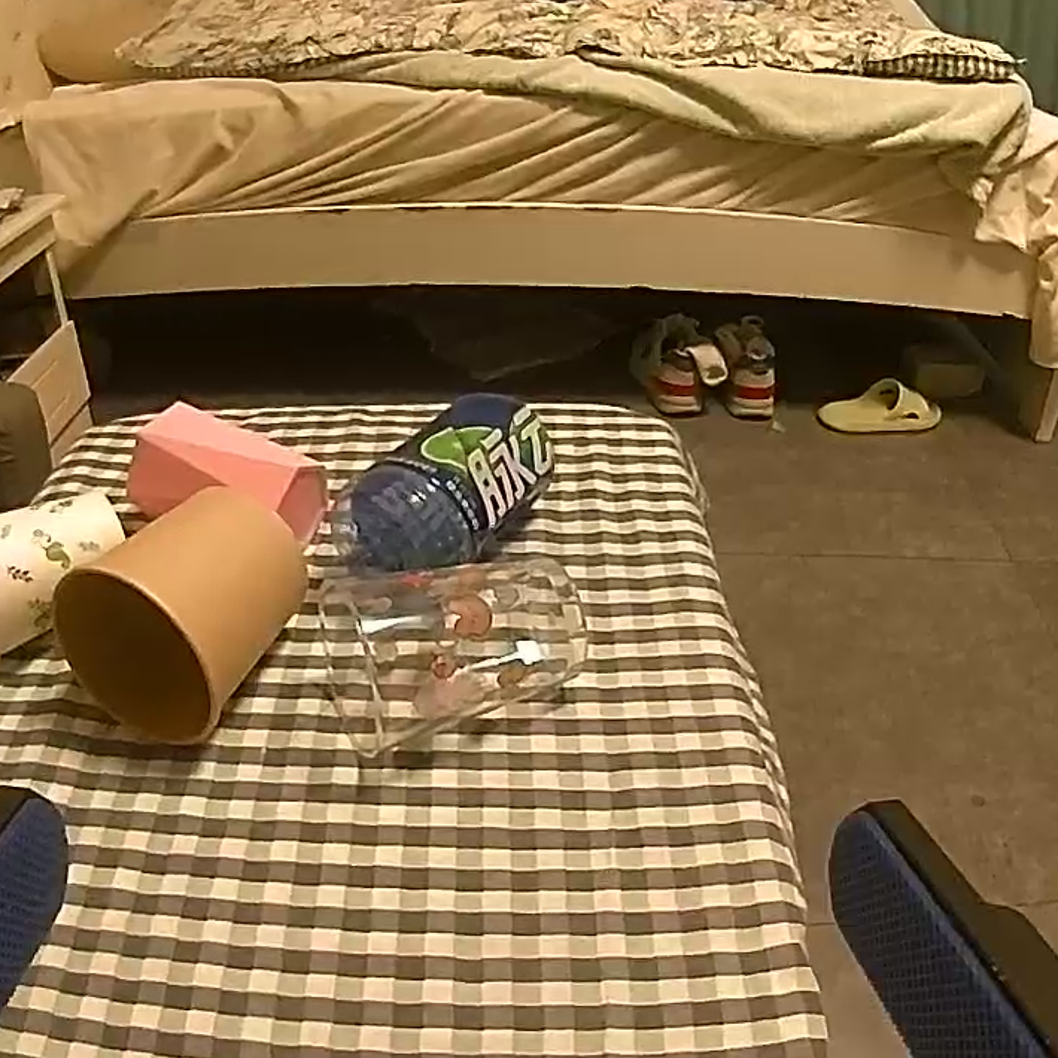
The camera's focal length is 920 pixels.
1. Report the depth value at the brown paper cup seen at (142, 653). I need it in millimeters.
385
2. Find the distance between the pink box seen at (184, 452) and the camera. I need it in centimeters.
46.1
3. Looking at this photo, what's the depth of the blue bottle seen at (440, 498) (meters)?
0.419
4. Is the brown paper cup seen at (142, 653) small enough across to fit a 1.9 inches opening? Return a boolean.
false
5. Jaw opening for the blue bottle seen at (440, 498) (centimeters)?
6.5
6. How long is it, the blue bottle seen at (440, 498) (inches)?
4.8
